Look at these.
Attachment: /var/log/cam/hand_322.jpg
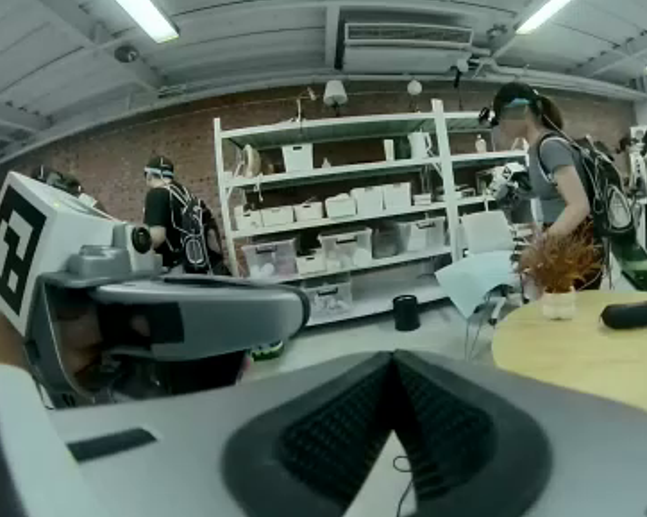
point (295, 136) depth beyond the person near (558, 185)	1.6 metres
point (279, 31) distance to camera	2.0 metres
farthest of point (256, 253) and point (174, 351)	Point (256, 253)
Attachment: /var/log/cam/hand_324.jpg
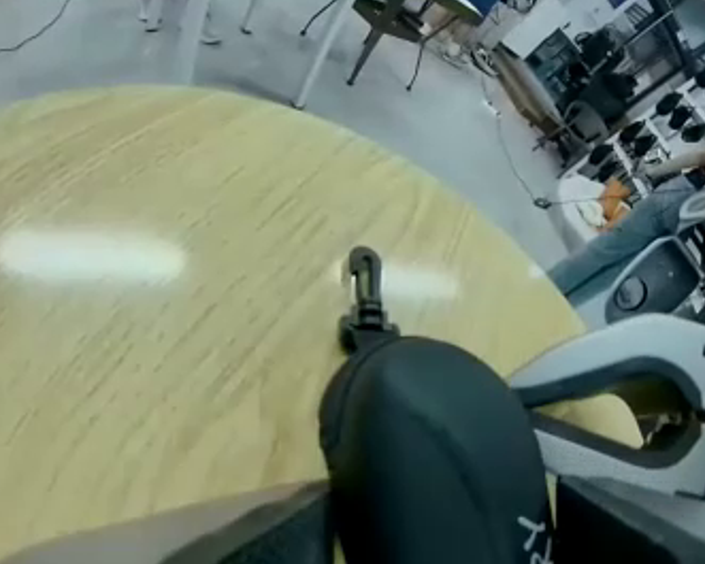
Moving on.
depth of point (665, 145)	1.7 metres
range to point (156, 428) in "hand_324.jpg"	0.1 metres
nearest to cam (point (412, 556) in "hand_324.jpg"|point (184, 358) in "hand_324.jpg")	Point (412, 556) in "hand_324.jpg"
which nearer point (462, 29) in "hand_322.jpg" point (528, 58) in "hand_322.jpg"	Point (462, 29) in "hand_322.jpg"
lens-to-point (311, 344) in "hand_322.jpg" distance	2.3 metres
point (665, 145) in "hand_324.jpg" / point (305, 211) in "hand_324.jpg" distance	3.1 metres
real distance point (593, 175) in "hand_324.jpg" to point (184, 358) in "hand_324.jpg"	3.3 metres
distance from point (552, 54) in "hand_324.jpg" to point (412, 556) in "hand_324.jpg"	6.4 metres
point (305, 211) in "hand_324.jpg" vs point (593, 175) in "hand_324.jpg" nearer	Point (305, 211) in "hand_324.jpg"
